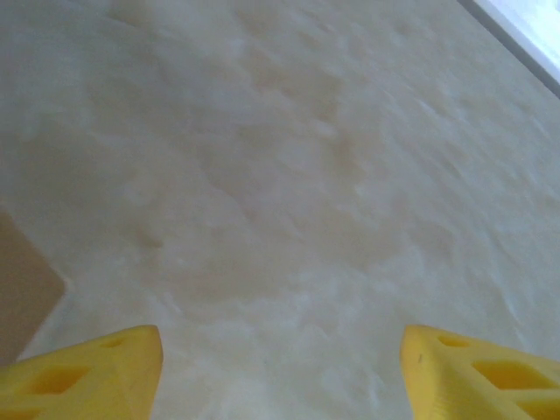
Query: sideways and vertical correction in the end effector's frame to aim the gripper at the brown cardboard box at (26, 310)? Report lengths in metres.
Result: left: 0.112 and down: 0.031
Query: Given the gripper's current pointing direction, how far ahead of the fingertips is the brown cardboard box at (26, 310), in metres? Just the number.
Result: 0.048
